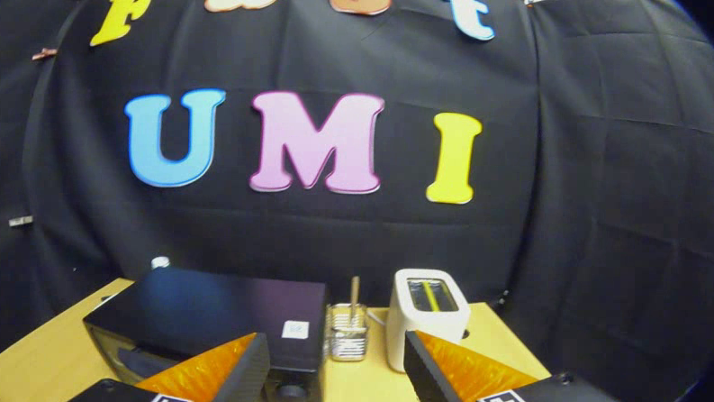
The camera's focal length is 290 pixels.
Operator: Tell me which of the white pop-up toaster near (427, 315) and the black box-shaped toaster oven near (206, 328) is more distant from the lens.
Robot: The white pop-up toaster is the farther one.
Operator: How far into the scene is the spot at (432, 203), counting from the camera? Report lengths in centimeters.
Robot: 88.4cm.
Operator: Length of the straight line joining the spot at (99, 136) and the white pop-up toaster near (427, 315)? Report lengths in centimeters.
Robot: 106.1cm or so.
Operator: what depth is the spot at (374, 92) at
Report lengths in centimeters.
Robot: 80.2cm.
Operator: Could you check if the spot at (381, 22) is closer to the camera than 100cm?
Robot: Yep
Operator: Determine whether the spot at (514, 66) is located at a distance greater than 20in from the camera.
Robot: Yep
